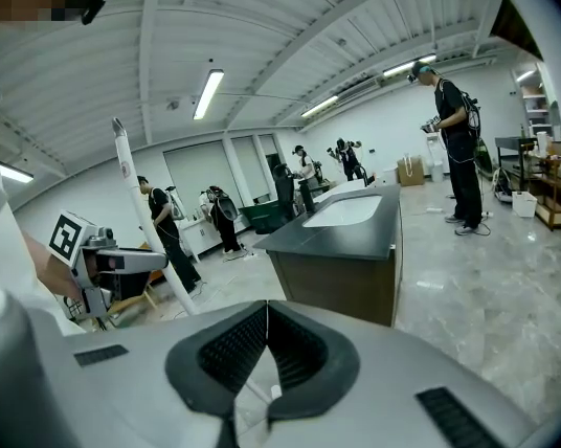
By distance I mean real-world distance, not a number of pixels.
how far is it the point at (193, 156) to the point at (303, 240)
Roughly is fine. -> 373 cm
If you stretched a string from the point at (291, 285) straight to the point at (387, 138), how long would it be? Roughly is fine. -> 475 cm
How far apart, point to point, are the point at (350, 110) and the point at (224, 294)? Roughly is fine. -> 531 cm
Give me the range from the camera to the point at (224, 294). Roughly is fine. -> 161 cm
How far away does the point at (303, 240) sit from the point where this was shot? Roughly is fine. -> 53 cm
How far back from the lens is the point at (193, 156)? Roughly is fine. -> 318 cm
I'd like the distance from the camera to the point at (387, 138). Roughly is fine. -> 352 cm
